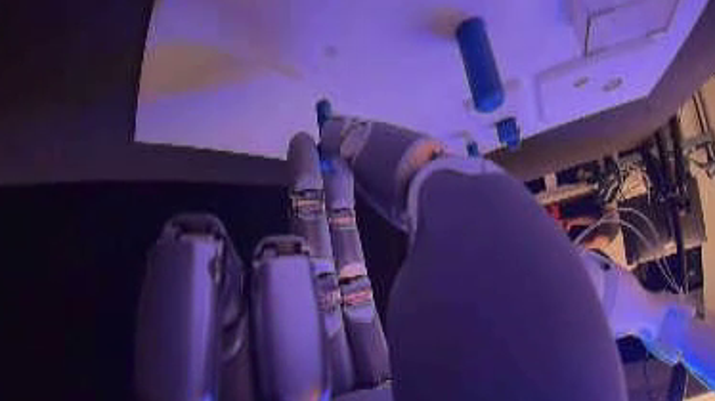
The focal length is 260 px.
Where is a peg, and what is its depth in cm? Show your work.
Pixel: (480, 63)
Endpoints: (467, 20), (492, 112)
Span in pixels = √((492 − 467)² + (112 − 20)²) = 95 px
Physical span ≈ 4.4 cm
Depth = focal length × physical span ÷ span in pixels = 260 × 4.4 ÷ 95 = 12.0 cm
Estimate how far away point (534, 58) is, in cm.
16.1
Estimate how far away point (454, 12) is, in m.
0.115
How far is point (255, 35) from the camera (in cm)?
9.8
